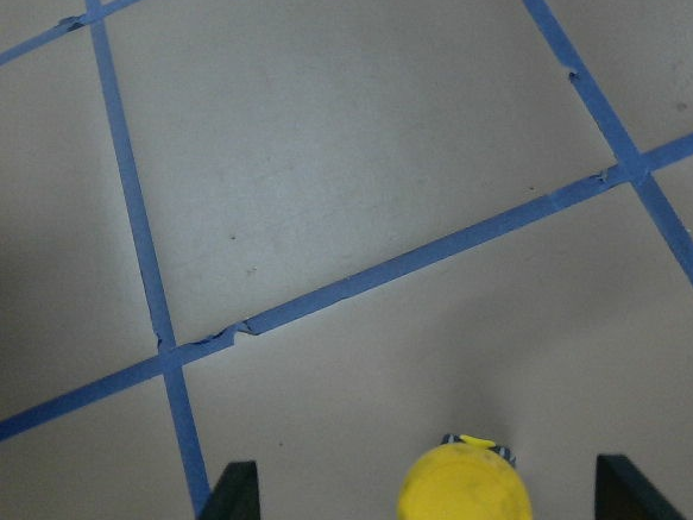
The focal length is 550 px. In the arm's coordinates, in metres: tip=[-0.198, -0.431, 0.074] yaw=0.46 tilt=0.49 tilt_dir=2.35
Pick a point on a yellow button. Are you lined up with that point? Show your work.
Yellow button: pixel (455, 474)
Going straight down, the gripper lands at: (440, 475)
Gap right in the picture ≈ 0.006 m
Gap up in the picture ≈ 0.000 m
Picture right, in the arm's axes = (cos(yaw), sin(yaw)) = (cos(0.46), sin(0.46)) = (0.896, 0.444)
Picture up, in the arm's axes = (-sin(yaw), cos(yaw)) = (-0.444, 0.896)
Move = gap right × picture right + gap up × picture up = 0.006 × (0.896, 0.444) + 0.000 × (-0.444, 0.896) = (0.005, 0.003) m
New position = tip + move = (-0.198, -0.431) + (0.005, 0.003) = (-0.193, -0.428) m
Length of the move = √(0.005² + 0.003²) = 0.006 m
Lined up (within 0.02 m)? 0.006 < 0.02, so yes
